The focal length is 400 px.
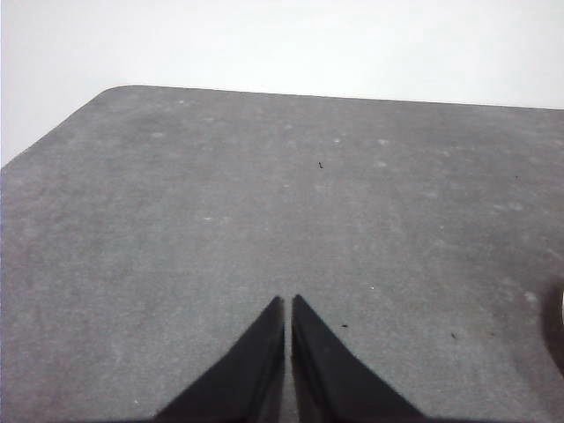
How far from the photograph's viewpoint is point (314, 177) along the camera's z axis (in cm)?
44.7

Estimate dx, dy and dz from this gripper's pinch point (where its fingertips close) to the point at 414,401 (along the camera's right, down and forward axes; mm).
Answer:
(70, 78, 104)

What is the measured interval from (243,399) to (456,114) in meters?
0.688

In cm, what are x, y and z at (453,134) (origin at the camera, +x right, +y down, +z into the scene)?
(24.0, -11.3, 58.6)

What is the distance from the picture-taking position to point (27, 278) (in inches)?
11.35

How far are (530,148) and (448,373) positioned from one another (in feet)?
1.431

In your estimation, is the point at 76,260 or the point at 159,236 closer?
the point at 76,260

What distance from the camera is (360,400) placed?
0.232 feet

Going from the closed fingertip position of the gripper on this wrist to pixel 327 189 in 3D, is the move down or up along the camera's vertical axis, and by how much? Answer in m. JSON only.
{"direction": "up", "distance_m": 0.054}

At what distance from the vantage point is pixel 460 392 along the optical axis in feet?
0.767

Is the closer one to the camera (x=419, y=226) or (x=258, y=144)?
(x=419, y=226)

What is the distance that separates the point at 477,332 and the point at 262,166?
28.1cm

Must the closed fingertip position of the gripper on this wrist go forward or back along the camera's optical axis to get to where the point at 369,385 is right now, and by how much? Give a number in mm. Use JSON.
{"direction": "back", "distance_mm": 48}

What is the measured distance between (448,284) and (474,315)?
32 millimetres

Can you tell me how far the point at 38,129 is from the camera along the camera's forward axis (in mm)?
724

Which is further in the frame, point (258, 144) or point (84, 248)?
point (258, 144)

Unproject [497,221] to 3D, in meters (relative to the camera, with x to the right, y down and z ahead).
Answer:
(0.205, 0.009, 0.394)

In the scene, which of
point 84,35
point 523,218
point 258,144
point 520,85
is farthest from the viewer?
point 520,85

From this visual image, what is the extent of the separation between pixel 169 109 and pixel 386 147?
321 millimetres

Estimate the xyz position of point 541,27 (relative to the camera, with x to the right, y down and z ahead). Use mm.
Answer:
(408, -298, 645)

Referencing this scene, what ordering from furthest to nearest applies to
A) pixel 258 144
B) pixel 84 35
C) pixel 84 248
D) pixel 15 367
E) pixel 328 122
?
pixel 84 35 > pixel 328 122 > pixel 258 144 > pixel 84 248 > pixel 15 367

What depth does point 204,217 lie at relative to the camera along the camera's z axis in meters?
0.367

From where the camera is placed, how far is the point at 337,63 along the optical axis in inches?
26.41

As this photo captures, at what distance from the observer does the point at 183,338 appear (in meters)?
0.253

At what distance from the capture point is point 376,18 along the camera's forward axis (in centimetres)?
63.5

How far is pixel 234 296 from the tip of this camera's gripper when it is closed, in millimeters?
171

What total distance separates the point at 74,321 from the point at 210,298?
0.086 metres
